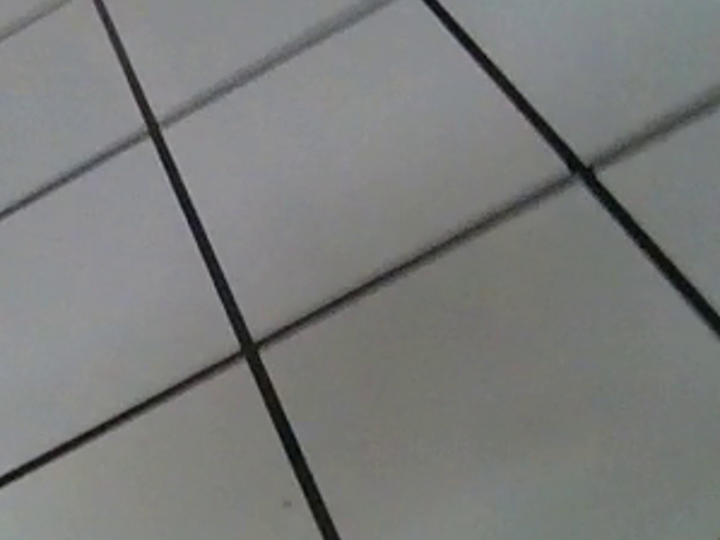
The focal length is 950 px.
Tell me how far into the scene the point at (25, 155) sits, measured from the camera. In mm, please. 332
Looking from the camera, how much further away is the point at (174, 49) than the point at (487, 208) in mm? 76
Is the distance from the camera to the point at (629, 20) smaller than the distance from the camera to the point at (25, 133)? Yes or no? yes
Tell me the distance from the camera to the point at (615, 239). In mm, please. 249
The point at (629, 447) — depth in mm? 219
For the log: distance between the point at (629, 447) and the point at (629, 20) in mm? 131
